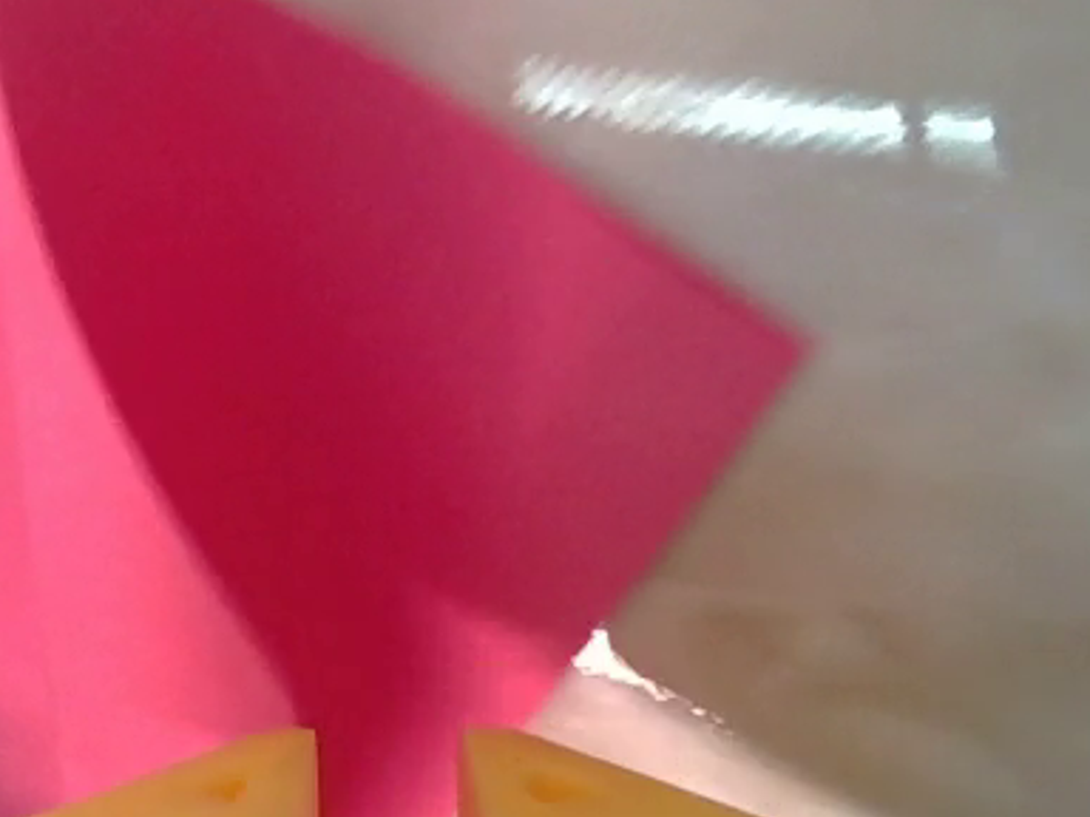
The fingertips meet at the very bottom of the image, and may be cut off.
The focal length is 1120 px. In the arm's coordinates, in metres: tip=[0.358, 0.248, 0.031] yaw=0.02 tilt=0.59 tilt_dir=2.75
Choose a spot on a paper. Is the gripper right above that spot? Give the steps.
Paper: at (299, 407)
Spot straight below the gripper: (479, 697)
Error right in the image: about -0.020 m
Error up in the image: about 0.026 m
Image right, in the arm's axes = (cos(yaw), sin(yaw)) = (cos(0.02), sin(0.02)) = (1.000, 0.020)
Image up, in the arm's axes = (-sin(yaw), cos(yaw)) = (-0.020, 1.000)
Move = error right * image right + error up * image up = -0.020 * (1.000, 0.020) + 0.026 * (-0.020, 1.000) = (-0.021, 0.026) m
Target = tip + move = (0.358, 0.248) + (-0.021, 0.026) = (0.337, 0.274) m
Distance to move = sqrt((-0.021)^2 + 0.026^2) = 0.033 m
Lined up (within 0.02 m)? 0.033 >= 0.02, so no
